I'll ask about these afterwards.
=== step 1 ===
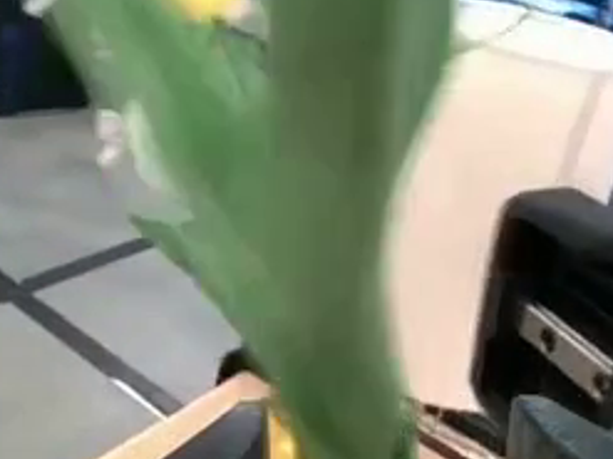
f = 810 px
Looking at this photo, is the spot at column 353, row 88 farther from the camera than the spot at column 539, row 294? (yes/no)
no

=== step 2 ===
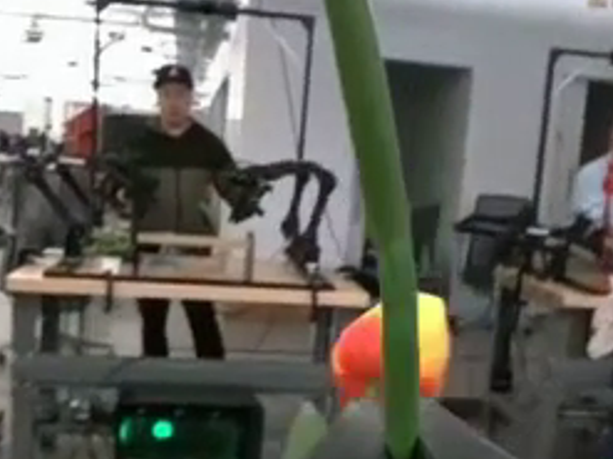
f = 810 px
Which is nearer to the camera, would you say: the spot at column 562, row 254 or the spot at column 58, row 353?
the spot at column 58, row 353

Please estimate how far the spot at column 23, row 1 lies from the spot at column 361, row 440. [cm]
~434.0 cm

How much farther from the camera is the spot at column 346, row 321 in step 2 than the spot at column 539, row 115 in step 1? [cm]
254.1 cm

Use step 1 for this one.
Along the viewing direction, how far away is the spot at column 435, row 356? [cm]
~53.2 cm

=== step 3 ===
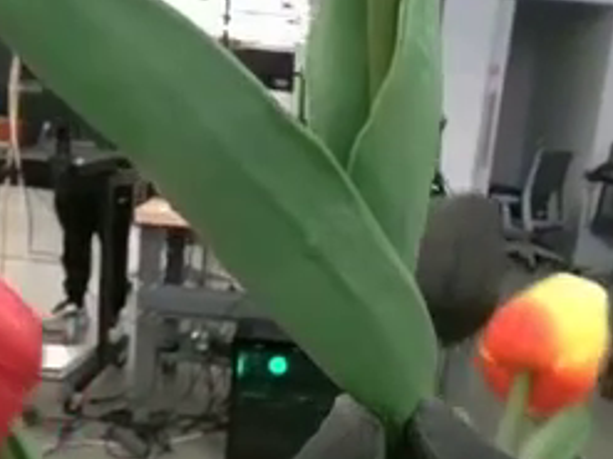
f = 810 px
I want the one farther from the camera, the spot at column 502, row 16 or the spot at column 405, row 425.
the spot at column 502, row 16

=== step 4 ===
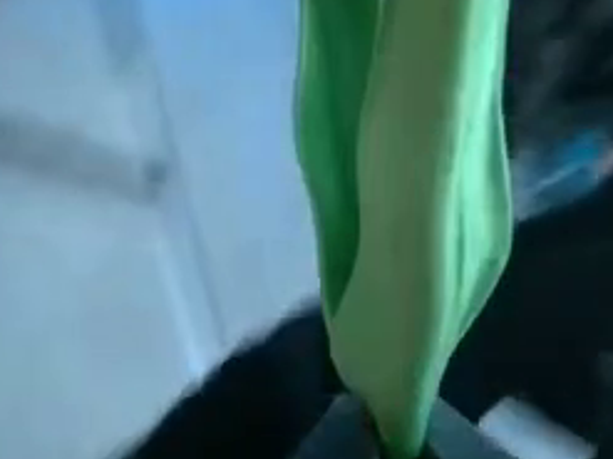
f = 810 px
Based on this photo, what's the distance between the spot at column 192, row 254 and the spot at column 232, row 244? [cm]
~17.5 cm

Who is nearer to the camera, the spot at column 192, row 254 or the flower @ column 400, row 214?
the flower @ column 400, row 214

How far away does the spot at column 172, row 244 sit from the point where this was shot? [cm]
~212.3 cm

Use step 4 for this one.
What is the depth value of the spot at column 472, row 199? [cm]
~9.8 cm

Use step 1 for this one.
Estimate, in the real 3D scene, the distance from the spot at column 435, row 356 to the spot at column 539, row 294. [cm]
~34.5 cm

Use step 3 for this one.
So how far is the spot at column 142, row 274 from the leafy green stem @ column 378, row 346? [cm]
~297.1 cm

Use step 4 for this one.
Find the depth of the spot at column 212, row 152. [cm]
~242.4 cm

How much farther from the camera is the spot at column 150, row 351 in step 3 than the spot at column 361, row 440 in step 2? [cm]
295.5 cm

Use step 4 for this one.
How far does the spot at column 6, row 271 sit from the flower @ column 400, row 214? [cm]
~161.0 cm

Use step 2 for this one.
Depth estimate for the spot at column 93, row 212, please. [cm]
~317.5 cm

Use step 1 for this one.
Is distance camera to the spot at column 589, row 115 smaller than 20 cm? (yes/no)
no

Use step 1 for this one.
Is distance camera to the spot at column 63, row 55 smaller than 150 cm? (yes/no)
no

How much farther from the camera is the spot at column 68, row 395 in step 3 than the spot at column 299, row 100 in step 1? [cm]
305.7 cm

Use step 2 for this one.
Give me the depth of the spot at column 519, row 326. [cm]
~373.2 cm

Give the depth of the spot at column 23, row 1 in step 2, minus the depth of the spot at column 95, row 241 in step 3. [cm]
70.9 cm

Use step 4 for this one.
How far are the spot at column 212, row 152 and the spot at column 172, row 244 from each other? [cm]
~40.8 cm

